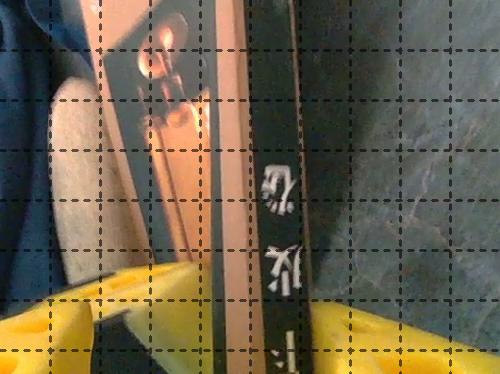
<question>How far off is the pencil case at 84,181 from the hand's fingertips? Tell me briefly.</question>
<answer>The pencil case at 84,181 is located 13.4 cm from the end effector's fingertips.</answer>
